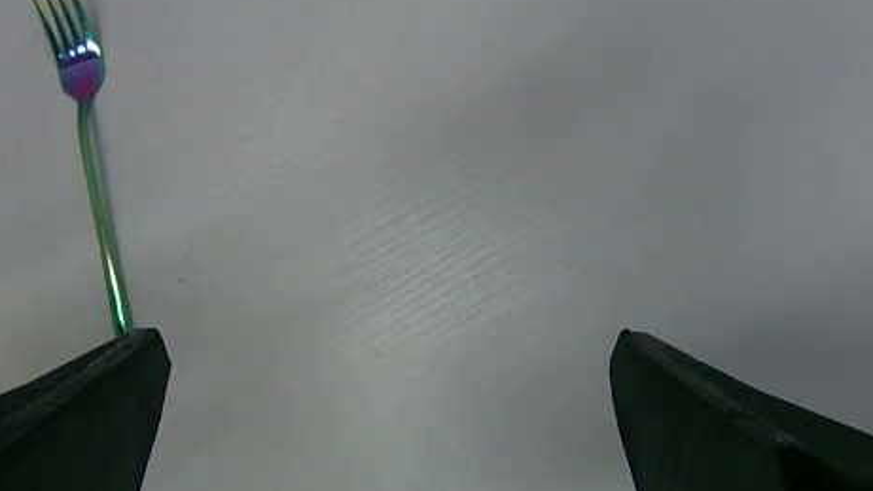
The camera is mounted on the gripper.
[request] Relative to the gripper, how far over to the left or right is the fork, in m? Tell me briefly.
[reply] Close to 0.146 metres left.
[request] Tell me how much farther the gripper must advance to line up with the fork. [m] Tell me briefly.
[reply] About 0.215 metres, forward only.
